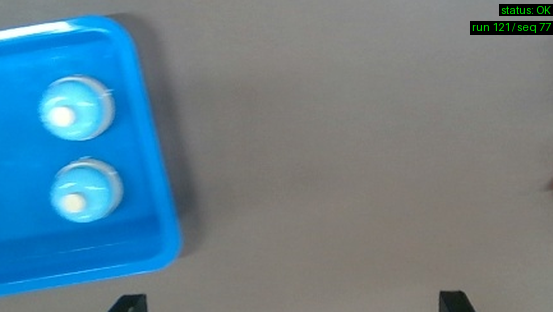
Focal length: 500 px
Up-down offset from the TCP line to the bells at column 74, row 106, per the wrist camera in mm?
Up: 39 millimetres.
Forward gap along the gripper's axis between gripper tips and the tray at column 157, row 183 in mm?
324 millimetres.
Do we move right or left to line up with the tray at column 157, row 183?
Left.
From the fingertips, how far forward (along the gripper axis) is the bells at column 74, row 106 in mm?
306 millimetres.
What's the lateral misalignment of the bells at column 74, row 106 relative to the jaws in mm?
Left: 222 millimetres.
